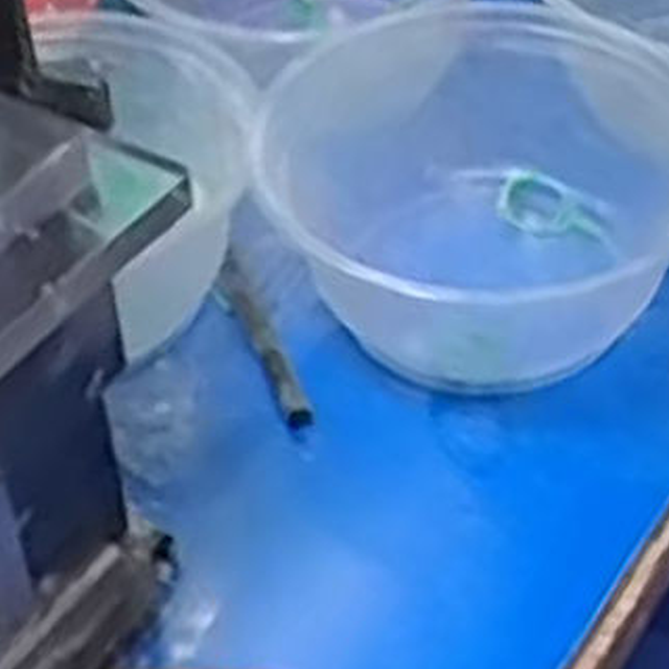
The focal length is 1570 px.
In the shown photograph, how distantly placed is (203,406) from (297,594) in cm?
7.4

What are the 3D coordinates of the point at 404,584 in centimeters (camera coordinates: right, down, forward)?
(1.9, 6.6, 41.6)

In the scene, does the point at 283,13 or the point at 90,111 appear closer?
the point at 90,111

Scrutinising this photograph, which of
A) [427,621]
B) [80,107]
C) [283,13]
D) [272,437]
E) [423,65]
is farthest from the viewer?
[283,13]

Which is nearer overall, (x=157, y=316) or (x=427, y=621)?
(x=427, y=621)

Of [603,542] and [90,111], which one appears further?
[603,542]

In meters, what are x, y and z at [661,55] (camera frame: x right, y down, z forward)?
(0.100, -0.085, 0.478)

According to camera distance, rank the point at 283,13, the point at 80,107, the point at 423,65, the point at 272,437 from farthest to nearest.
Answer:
1. the point at 283,13
2. the point at 423,65
3. the point at 272,437
4. the point at 80,107

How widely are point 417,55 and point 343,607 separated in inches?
7.39

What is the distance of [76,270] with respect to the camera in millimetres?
291

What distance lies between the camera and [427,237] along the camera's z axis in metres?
0.499

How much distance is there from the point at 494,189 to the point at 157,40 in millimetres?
118

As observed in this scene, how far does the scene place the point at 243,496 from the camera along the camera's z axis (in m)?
0.437

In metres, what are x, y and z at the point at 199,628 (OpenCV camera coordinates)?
(-0.035, 0.076, 0.406)

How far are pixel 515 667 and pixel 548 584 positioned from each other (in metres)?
0.027

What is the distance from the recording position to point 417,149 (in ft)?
1.699

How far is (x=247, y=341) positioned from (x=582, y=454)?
107 mm

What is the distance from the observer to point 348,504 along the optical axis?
17.14 inches

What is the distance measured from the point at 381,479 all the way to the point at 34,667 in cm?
11.3

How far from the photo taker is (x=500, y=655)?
1.288 ft

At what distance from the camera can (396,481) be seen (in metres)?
0.442

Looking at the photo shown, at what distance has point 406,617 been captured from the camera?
1.337 feet

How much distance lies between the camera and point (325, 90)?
512 mm
